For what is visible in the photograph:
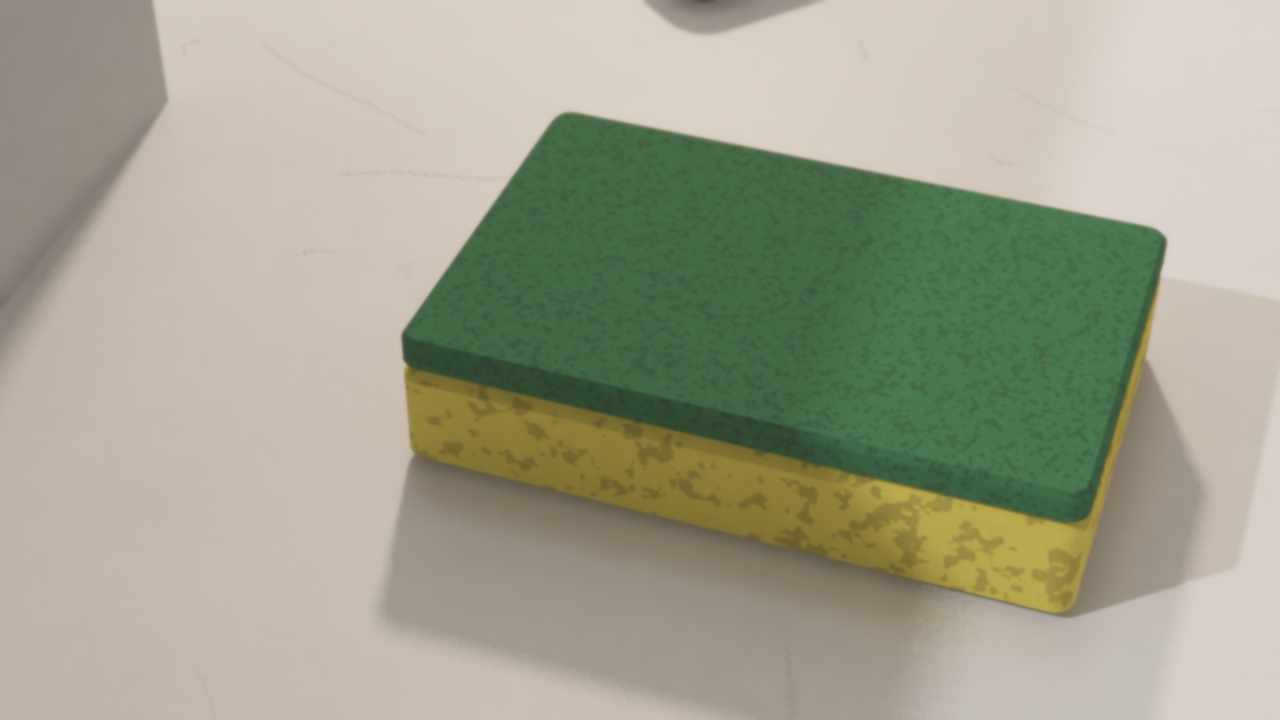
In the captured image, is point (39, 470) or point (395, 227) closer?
point (39, 470)

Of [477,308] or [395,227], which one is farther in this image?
[395,227]

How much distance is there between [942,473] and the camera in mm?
317

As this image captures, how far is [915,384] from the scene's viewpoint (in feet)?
1.085

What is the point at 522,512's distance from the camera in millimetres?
346

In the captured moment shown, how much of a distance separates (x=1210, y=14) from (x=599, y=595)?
0.211 m

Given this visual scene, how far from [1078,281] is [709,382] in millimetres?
64

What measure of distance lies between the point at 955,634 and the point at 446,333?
3.50 inches

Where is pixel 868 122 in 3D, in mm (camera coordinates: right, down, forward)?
(44, -46, 431)

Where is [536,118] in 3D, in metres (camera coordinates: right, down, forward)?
(-0.020, -0.047, 0.432)

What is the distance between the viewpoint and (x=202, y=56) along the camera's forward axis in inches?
17.70

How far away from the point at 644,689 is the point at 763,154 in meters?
0.104

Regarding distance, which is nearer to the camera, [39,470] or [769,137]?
[39,470]

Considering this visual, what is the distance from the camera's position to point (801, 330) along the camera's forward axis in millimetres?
341

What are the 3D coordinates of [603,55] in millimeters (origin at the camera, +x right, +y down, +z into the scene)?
(-7, -62, 450)

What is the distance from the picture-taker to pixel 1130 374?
338 mm

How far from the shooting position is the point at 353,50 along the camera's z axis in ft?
1.481

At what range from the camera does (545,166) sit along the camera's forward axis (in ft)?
1.230

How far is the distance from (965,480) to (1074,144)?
0.129 metres

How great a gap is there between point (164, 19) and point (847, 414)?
20.3 cm

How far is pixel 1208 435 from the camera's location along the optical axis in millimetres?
360
